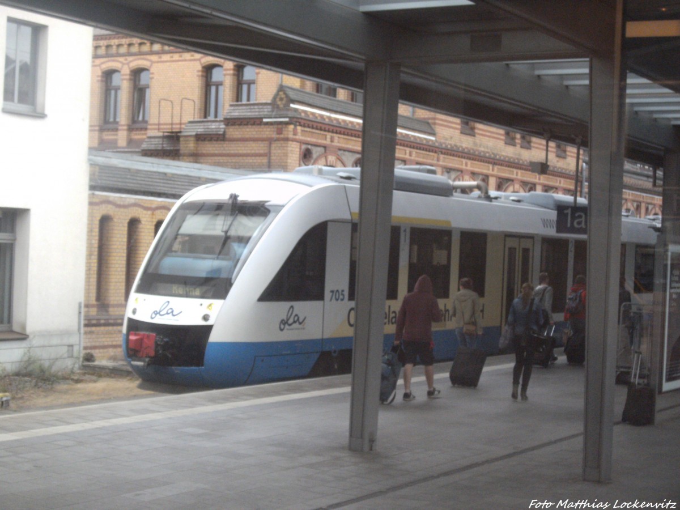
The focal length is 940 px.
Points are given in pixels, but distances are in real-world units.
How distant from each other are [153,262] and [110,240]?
20.0 feet

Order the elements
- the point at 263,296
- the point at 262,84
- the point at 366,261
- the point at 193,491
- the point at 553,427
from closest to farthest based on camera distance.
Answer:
1. the point at 193,491
2. the point at 366,261
3. the point at 553,427
4. the point at 263,296
5. the point at 262,84

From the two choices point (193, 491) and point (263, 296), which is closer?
point (193, 491)

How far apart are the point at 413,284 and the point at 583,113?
4009 mm

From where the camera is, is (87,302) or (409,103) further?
(87,302)

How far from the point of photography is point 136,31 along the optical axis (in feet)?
24.1

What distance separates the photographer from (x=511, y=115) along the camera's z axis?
9.99m

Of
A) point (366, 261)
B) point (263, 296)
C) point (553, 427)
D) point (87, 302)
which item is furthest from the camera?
point (87, 302)

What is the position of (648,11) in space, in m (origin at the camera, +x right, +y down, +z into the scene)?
(2.17, -1.71, 6.64)

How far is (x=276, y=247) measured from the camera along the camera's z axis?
41.7 ft

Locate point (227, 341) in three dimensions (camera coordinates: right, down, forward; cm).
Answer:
(-147, 114, 1231)

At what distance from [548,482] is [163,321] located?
6699 mm

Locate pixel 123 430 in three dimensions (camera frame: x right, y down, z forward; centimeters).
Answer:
(-207, 168, 902)

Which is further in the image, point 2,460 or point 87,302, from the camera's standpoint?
point 87,302

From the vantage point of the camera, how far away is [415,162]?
12.7m

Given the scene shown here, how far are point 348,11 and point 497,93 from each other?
1.90 meters

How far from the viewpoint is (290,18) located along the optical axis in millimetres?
7176

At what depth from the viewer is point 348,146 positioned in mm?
27422

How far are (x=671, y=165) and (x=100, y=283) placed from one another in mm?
14142

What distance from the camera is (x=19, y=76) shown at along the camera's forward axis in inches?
592

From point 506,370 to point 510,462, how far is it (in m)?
5.49

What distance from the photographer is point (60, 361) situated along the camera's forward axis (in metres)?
15.7

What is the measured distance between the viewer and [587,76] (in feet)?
25.6
